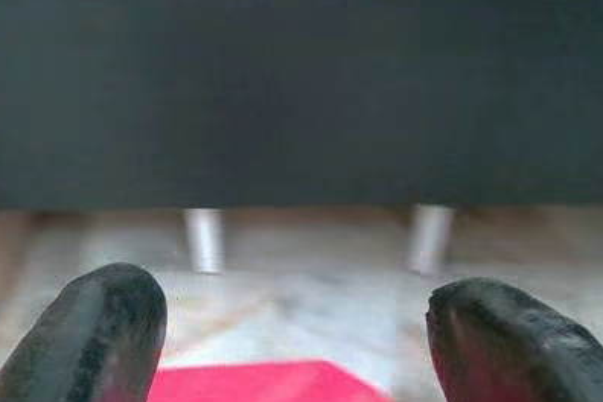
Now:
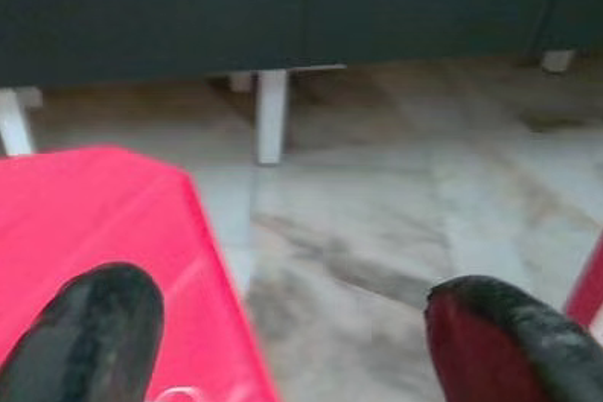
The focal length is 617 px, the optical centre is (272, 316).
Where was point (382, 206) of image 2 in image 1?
hidden
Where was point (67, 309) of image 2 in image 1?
on the gripper
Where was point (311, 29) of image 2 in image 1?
[481, 177]
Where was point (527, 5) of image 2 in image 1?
out of view
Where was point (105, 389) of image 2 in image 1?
on the gripper
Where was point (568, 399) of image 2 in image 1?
on the gripper
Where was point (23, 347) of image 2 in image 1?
on the gripper
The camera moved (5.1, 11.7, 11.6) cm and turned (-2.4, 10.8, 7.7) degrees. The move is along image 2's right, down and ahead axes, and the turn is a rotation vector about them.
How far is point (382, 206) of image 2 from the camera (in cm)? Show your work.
In image 1: hidden, so can't triangulate
Estimated depth ≈ 105.8 cm
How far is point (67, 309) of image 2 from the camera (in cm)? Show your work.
In image 1: it moves with the camera, so can't triangulate
Estimated depth ≈ 7.4 cm
